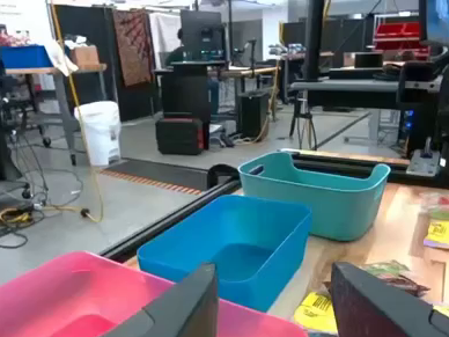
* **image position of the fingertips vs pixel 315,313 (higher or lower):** Higher
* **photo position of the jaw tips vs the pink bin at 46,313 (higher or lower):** Higher
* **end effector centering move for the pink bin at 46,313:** Left by 8 inches, down by 6 inches
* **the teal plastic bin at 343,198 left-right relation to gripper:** Right
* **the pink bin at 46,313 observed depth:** 14 inches
